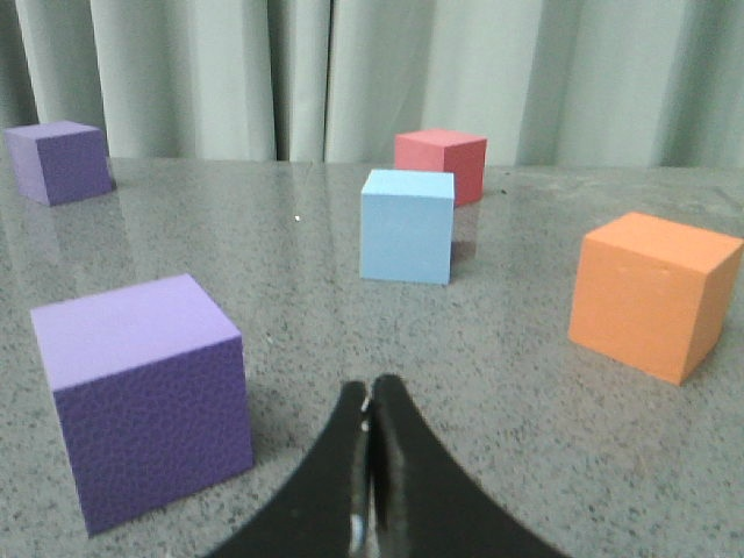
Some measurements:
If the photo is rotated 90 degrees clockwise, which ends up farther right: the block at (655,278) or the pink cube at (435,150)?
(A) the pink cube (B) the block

A

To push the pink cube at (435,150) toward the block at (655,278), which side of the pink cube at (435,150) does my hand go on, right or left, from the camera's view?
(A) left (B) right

A

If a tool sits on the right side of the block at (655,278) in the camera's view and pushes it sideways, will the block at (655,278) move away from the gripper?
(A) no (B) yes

A

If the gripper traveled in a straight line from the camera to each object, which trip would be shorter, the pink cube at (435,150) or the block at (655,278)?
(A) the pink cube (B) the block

B

